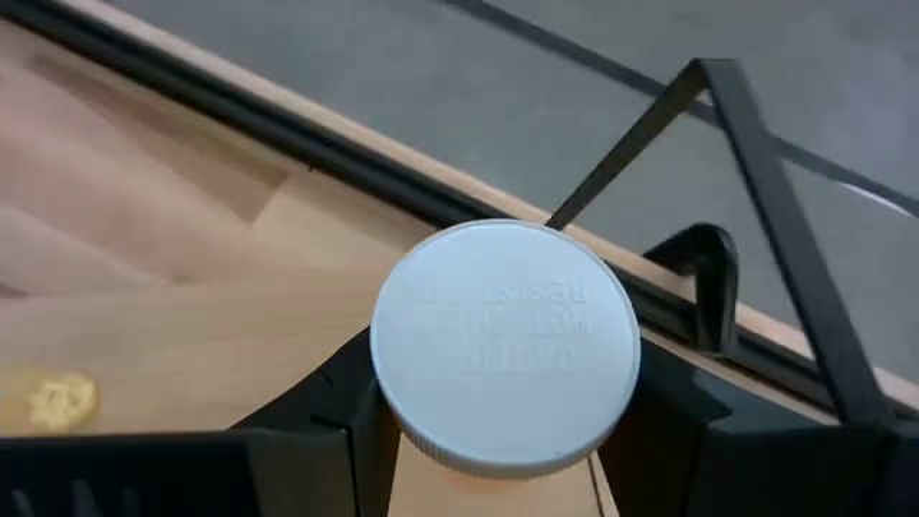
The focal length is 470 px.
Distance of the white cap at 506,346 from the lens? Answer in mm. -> About 71 mm.
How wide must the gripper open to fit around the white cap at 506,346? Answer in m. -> I'd put it at 0.04 m.
